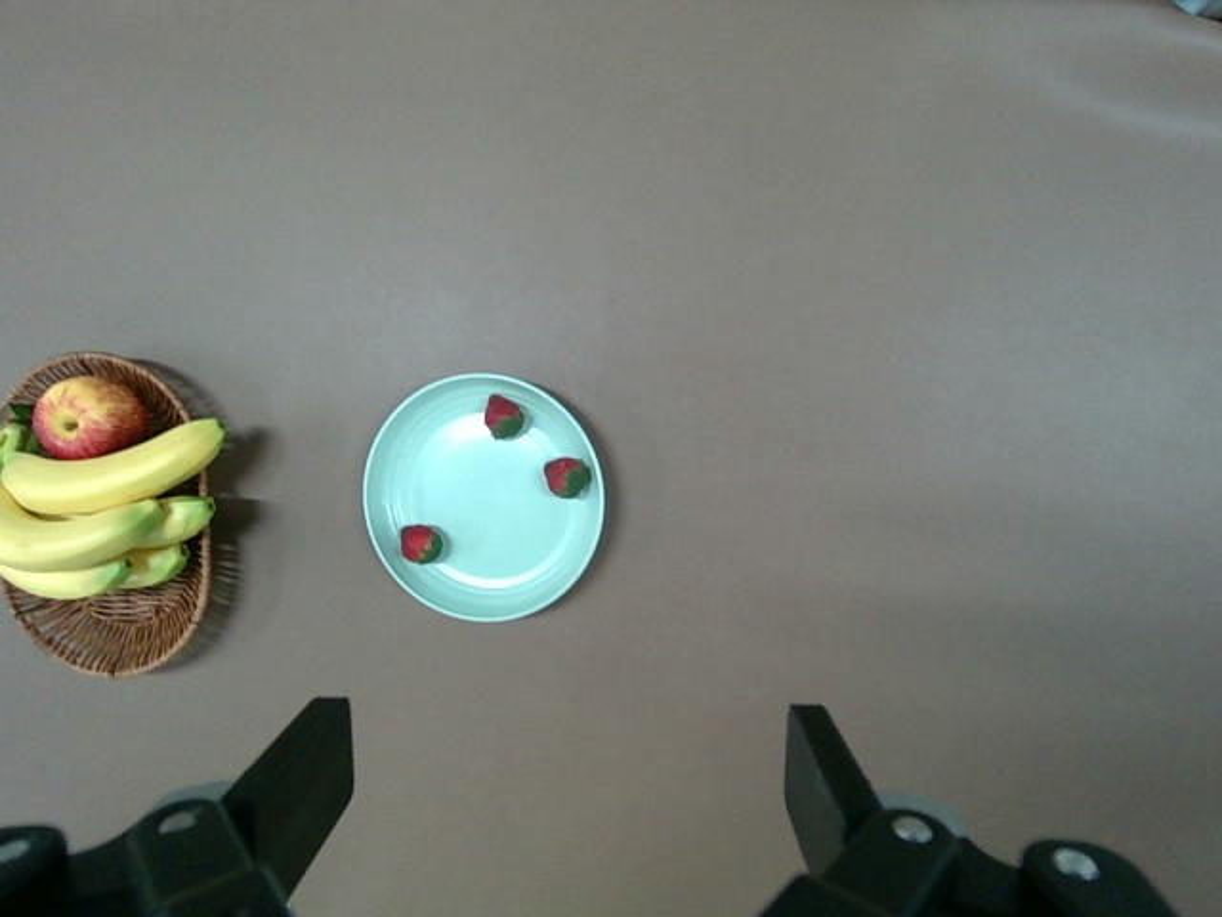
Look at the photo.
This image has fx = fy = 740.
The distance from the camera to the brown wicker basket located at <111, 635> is 65.6 centimeters.
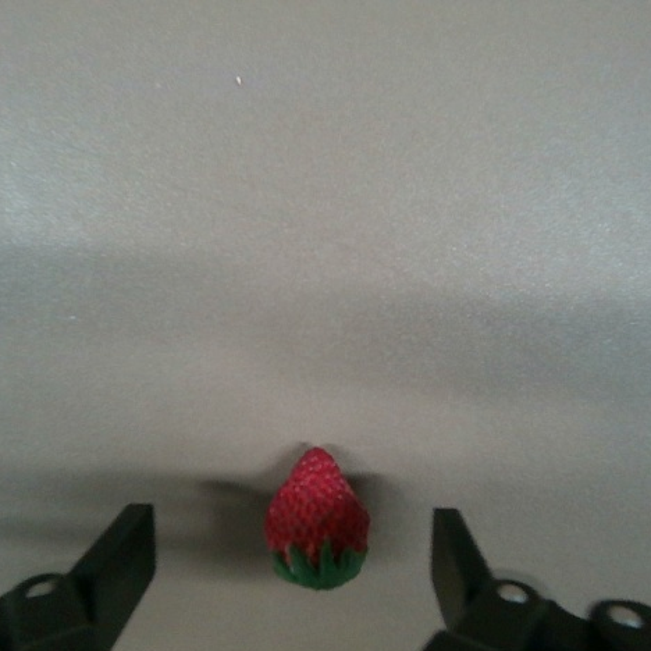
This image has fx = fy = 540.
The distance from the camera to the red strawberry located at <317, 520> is 15.0 centimeters.
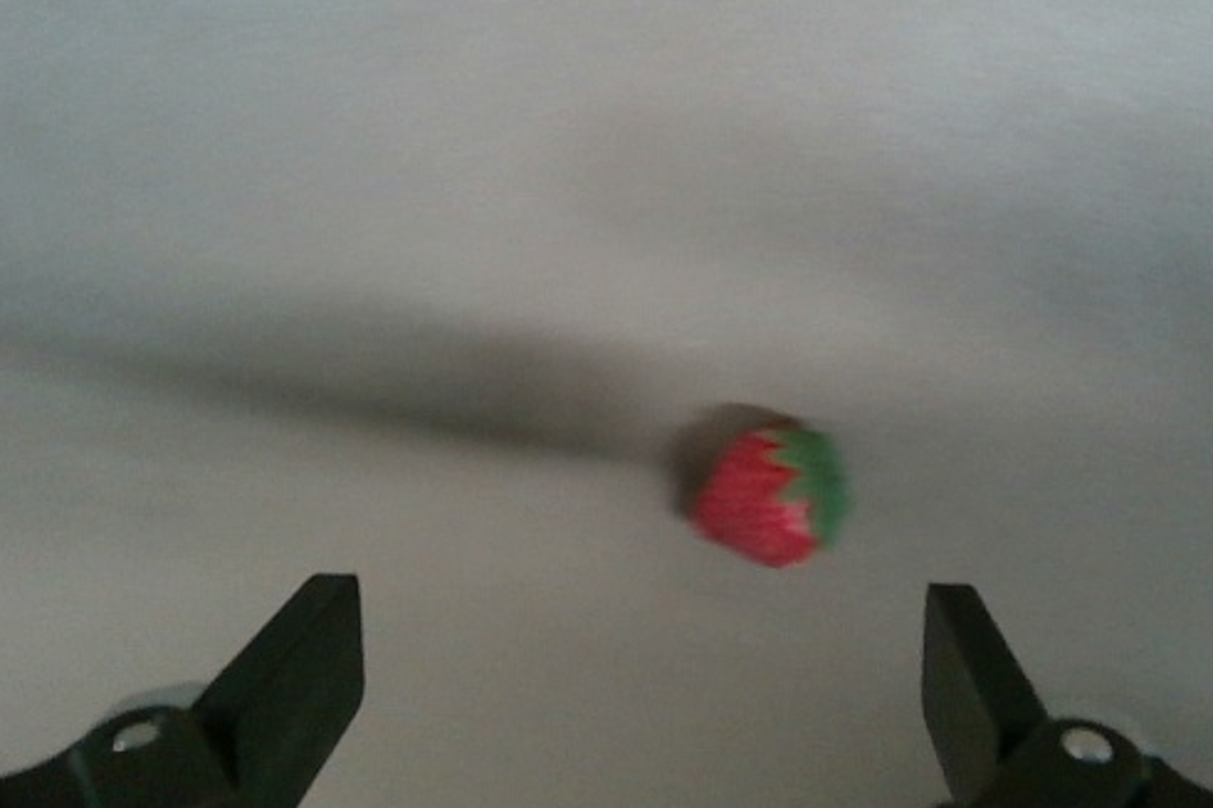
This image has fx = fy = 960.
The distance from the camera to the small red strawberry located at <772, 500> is 21.2 centimeters.
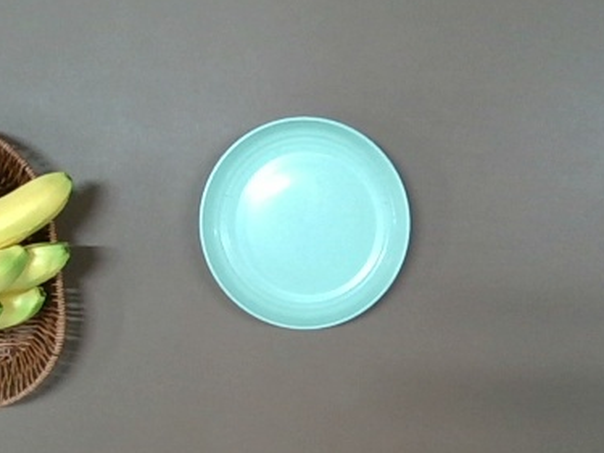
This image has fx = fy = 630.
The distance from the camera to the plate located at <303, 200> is 60.6 centimeters.
